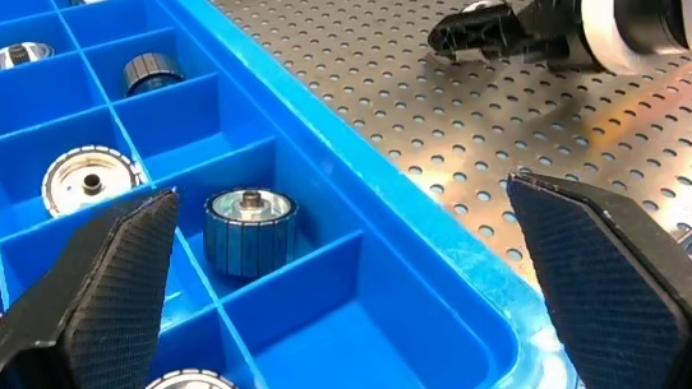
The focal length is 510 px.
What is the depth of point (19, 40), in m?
0.271
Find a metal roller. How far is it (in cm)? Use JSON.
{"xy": [250, 230], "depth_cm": 17.2}
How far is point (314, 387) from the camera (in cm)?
15.8
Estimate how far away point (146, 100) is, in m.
0.222
